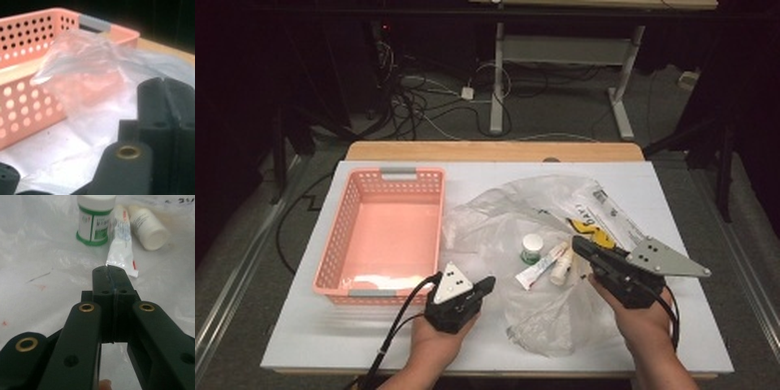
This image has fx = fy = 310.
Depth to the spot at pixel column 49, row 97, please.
36.1 centimeters
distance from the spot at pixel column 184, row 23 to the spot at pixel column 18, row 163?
148.0 centimeters
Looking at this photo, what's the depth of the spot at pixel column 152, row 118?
8.5 centimeters
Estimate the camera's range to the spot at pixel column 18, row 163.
33.1 centimeters
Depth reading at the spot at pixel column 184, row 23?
161.7 centimeters
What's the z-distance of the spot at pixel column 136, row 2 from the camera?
143.9 centimeters
